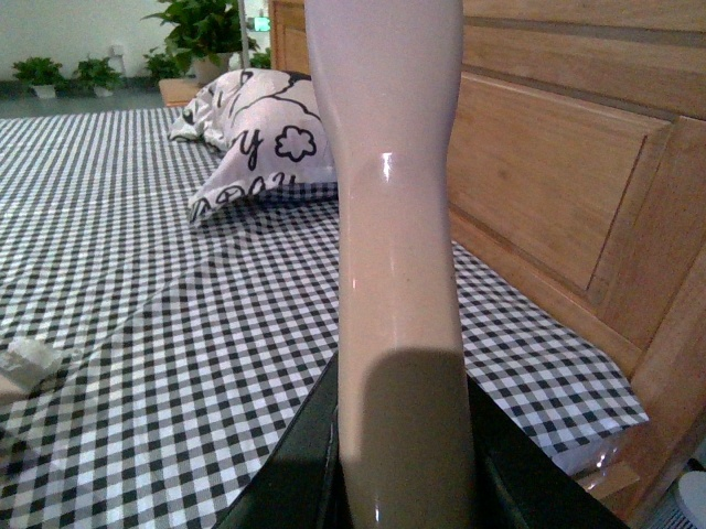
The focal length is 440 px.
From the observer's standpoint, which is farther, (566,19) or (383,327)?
(566,19)

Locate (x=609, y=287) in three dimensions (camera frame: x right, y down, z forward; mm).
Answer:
(275, 19, 467)

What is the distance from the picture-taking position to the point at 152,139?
45.46 inches

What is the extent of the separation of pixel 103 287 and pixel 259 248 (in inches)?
8.54

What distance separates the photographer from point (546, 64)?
50.9 centimetres

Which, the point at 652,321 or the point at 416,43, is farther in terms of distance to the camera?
the point at 652,321

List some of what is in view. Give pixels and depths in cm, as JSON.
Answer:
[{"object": "small crumpled white wad", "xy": [31, 357], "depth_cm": 42.4}, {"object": "pale brush handle", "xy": [392, 219], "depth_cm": 8.6}]

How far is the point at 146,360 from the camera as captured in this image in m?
0.456

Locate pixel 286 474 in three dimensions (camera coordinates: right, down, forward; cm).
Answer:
(-1.0, 3.0, 6.3)

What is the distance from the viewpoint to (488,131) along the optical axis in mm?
611

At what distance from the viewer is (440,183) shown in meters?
0.093

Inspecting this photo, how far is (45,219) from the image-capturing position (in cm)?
74.6

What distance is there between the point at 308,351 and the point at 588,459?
0.964 ft

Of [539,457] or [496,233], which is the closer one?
[539,457]

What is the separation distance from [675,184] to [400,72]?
1.359ft

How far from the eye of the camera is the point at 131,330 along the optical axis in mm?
493

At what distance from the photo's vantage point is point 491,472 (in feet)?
0.218
